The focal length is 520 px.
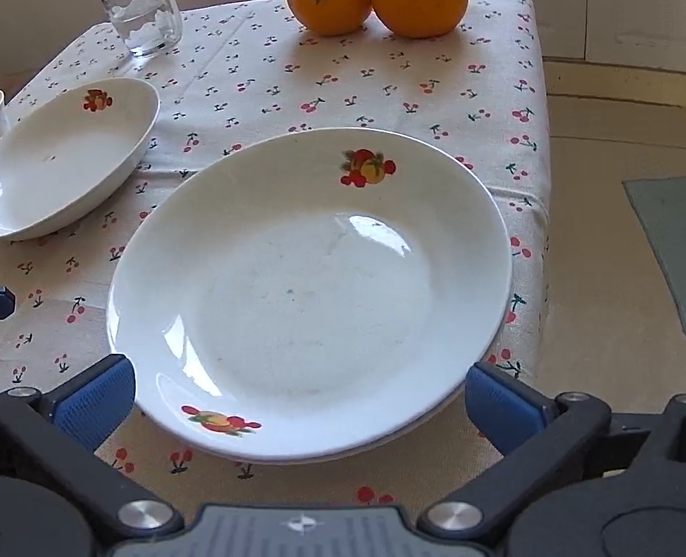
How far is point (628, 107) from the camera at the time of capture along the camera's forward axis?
43.10 inches

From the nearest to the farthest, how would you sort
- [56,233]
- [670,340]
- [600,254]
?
[56,233]
[670,340]
[600,254]

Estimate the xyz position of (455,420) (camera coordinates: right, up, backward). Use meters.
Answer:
(0.045, -0.057, -0.201)

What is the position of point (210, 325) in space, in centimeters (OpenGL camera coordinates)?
(-5.9, -2.1, -22.7)

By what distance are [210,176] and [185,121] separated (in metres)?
0.149

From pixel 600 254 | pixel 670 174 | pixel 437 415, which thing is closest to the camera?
pixel 437 415

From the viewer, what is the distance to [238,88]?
399 mm

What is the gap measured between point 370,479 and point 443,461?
2.9cm

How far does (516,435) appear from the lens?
0.335ft

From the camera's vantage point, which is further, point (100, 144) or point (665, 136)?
point (665, 136)

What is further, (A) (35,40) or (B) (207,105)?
(A) (35,40)

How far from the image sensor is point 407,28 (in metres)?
0.389

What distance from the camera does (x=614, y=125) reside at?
1069 millimetres

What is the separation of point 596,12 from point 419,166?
1.062 m

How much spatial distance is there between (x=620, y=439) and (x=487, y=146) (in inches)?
9.85

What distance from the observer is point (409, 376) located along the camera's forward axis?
7.31 inches

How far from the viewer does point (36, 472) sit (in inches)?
2.55

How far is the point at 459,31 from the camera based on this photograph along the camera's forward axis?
40.0 centimetres

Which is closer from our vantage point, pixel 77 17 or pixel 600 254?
pixel 600 254

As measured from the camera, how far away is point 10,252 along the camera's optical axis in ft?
1.070

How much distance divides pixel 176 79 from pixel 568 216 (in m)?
0.782

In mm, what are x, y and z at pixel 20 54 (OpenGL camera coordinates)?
(-1148, 793, -1496)

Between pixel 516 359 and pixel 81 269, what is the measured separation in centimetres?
25.4
